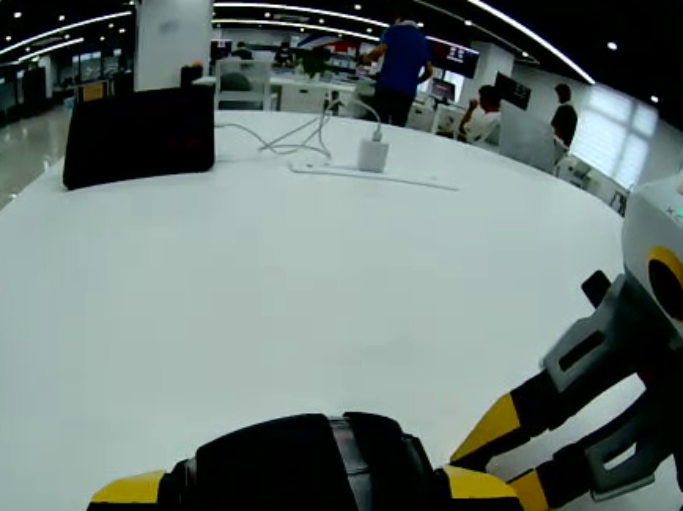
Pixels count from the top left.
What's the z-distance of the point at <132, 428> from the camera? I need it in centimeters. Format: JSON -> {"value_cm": 12.9}
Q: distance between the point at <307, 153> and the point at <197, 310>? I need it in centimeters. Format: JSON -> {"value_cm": 43.2}
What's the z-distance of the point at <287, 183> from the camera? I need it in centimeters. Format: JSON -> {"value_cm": 43.9}
